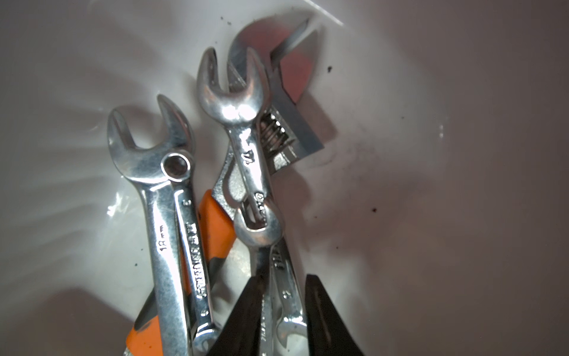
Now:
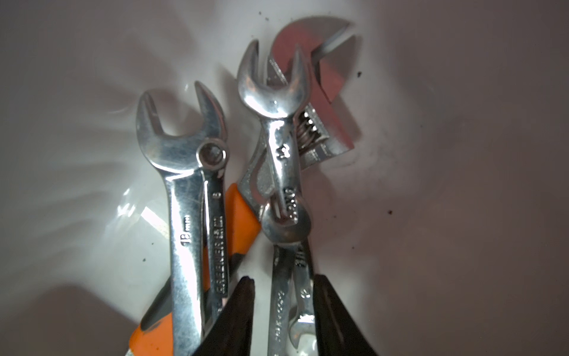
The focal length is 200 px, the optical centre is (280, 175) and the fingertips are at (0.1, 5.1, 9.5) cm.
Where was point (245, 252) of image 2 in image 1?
[224, 256]
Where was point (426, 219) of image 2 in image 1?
[415, 216]
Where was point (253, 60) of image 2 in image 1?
[210, 68]
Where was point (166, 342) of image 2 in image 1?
[156, 341]
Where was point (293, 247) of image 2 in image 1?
[269, 250]
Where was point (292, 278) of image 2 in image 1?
[273, 280]
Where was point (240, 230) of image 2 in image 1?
[216, 234]
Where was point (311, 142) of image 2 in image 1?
[280, 144]
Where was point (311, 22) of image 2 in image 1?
[267, 22]
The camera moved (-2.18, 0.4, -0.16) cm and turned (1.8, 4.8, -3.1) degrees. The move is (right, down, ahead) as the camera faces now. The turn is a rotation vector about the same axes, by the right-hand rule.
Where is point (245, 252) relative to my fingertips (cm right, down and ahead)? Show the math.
In image 1: (224, 256)
Lens distortion: small
Corrected for the turn = (224, 256) rotated by (-1.8, -4.8, 3.1) degrees = (200, 262)
Parallax in x = 200 - 245 = -45 px
Pixels from centre = 200 - 280 = -80 px
Depth = (focal length * move right - pixels from centre * move ahead) / parallax = (200 * (-2.18) - (-80) * (-0.16)) / (-45) = (-436 - 12.8) / (-45) = -448.8 / (-45) = 10.0 cm
Right of the camera ≈ -1.8 cm
Down from the camera ≈ 3.6 cm
From the fingertips = (right, down, depth) - fingertips = (-1.8, 3.6, 10.0) - (0.1, 5.1, 9.5) = (-1.9, -1.5, 0.5) cm
Between the fingers? maybe
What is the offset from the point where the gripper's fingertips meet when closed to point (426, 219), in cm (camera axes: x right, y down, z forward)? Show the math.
In image 1: (415, 216)
Lens distortion: small
Corrected for the turn = (415, 216) rotated by (-1.8, -4.8, 3.1) degrees = (390, 227)
Parallax in x = 390 - 426 = -36 px
Pixels from centre = 390 - 280 = 110 px
Depth = (focal length * move right - pixels from centre * move ahead) / parallax = (200 * (-2.18) - 110 * (-0.16)) / (-36) = (-436 - (-17.6)) / (-36) = -418.4 / (-36) = 11.6 cm
Right of the camera ≈ 8.5 cm
Down from the camera ≈ 2.4 cm
From the fingertips = (right, down, depth) - fingertips = (8.5, 2.4, 11.6) - (0.1, 5.1, 9.5) = (8.4, -2.7, 2.1) cm
Between the fingers? no
